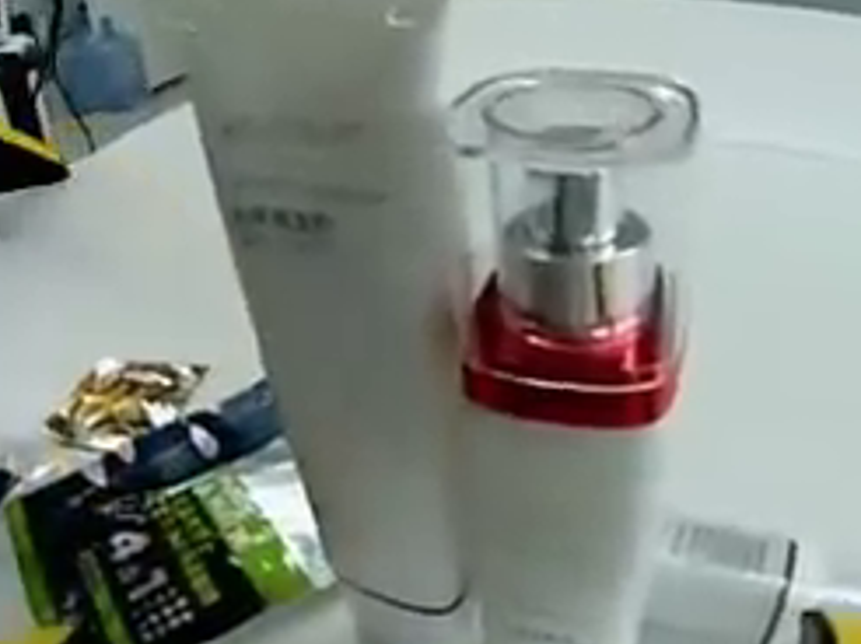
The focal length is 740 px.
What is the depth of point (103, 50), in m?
3.054
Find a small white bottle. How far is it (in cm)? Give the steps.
Position in the image: (572, 358)
Edges: (463, 387), (672, 402)
Apparent span = sqrt((672 - 463)**2 + (402 - 387)**2) = 210 px
Physical span ~ 3.5 cm
Depth = focal length * physical span / apparent span = 740 * 3.5 / 210 = 12.3 cm
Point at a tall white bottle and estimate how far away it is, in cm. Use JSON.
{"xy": [316, 68], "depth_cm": 11.8}
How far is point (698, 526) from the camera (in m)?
0.200
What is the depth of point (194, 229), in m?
0.464
